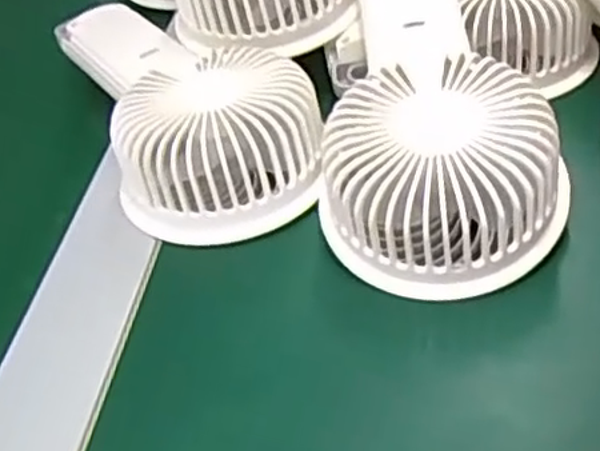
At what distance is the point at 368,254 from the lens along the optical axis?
0.28m

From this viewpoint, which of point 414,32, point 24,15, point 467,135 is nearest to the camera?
point 467,135

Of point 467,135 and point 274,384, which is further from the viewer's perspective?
point 274,384

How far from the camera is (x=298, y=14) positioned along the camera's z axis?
35.2cm

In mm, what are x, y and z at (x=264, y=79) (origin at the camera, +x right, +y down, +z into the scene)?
(-14, -59, 330)

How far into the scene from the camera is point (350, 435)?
2.563 feet

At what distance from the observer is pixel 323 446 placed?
777 millimetres

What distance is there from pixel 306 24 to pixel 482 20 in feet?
0.25

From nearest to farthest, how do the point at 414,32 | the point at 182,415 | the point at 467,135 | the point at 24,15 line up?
the point at 467,135 < the point at 414,32 < the point at 182,415 < the point at 24,15

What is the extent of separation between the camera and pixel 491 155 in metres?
0.26

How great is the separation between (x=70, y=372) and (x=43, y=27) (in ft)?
4.46

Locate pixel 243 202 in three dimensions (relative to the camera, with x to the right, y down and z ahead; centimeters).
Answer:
(-2.1, -0.9, 31.0)

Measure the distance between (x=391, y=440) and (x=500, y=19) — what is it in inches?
20.67

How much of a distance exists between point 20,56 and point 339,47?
173.9cm

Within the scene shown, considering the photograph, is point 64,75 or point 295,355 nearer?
point 295,355

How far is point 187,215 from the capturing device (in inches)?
12.30

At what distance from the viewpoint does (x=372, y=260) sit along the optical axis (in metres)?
0.28

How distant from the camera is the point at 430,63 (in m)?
0.29

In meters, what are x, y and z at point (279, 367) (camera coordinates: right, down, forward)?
(-0.020, 0.139, 0.792)

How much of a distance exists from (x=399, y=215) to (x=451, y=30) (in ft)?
0.30

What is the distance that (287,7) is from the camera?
0.35 m

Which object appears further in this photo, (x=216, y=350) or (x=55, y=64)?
(x=55, y=64)

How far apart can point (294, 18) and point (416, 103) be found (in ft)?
0.33
